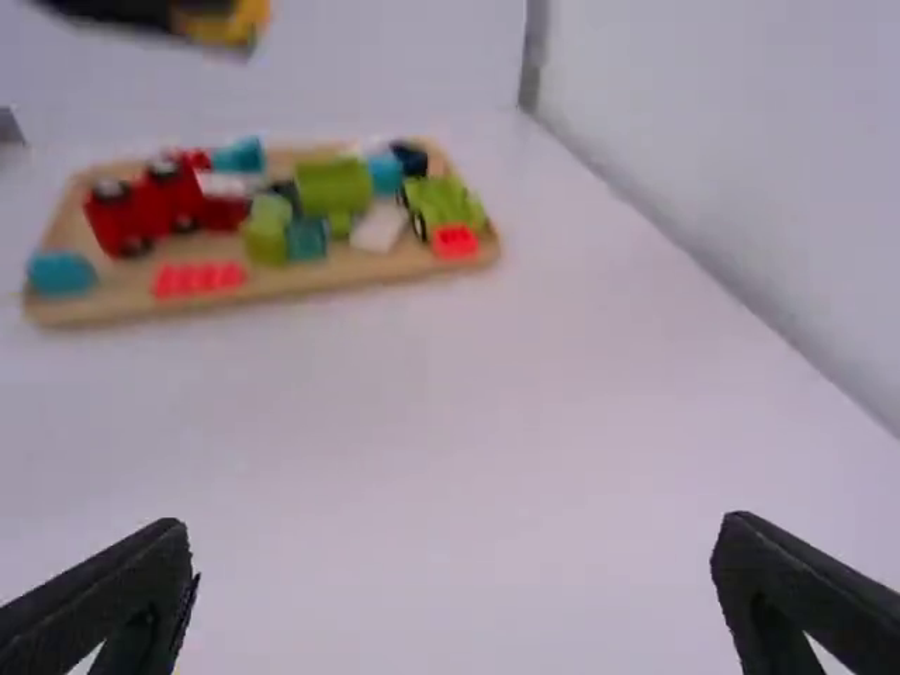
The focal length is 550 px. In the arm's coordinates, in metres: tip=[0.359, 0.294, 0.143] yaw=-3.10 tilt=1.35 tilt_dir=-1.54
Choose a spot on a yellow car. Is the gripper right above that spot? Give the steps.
Yellow car: pixel (235, 28)
Spot straight below the gripper: below the picture
Offset right in the picture ≈ -0.088 m
Offset up in the picture ≈ 0.194 m
Picture right, in the arm's axes = (cos(yaw), sin(yaw)) = (cos(-3.10), sin(-3.10)) = (-0.999, -0.042)
Picture up, in the arm's axes = (-sin(yaw), cos(yaw)) = (0.042, -0.999)
Move = offset right * picture right + offset up * picture up = -0.088 * (-0.999, -0.042) + 0.194 * (0.042, -0.999) = (0.096, -0.190) m
New position = tip + move = (0.359, 0.294) + (0.096, -0.190) = (0.455, 0.104) m
Distance to move = sqrt(0.096^2 + (-0.190)^2) = 0.213 m
Lined up (within 0.02 m)? 0.213 >= 0.02, so no
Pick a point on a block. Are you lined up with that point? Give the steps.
Block: pixel (58, 273)
Spot straight below the gripper: below the picture
Offset right in the picture ≈ -0.289 m
Offset up in the picture ≈ 0.297 m
Picture right, in the arm's axes = (cos(yaw), sin(yaw)) = (cos(-3.10), sin(-3.10)) = (-0.999, -0.042)
Picture up, in the arm's axes = (-sin(yaw), cos(yaw)) = (0.042, -0.999)
Move = offset right * picture right + offset up * picture up = -0.289 * (-0.999, -0.042) + 0.297 * (0.042, -0.999) = (0.301, -0.285) m
New position = tip + move = (0.359, 0.294) + (0.301, -0.285) = (0.660, 0.009) m
Distance to move = sqrt(0.301^2 + (-0.285)^2) = 0.415 m
Lined up (within 0.02 m)? 0.415 >= 0.02, so no
